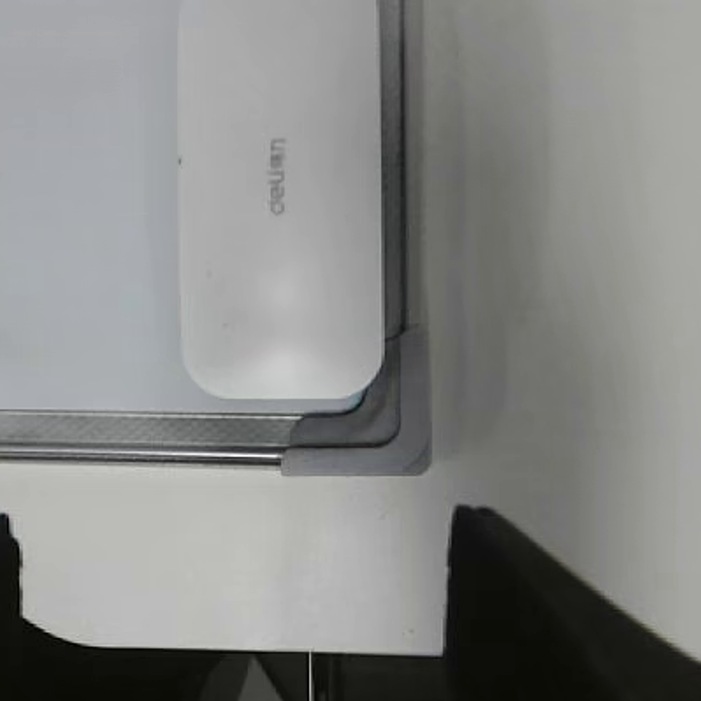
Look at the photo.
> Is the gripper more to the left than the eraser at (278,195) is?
yes
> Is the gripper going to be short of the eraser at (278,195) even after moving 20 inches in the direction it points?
no
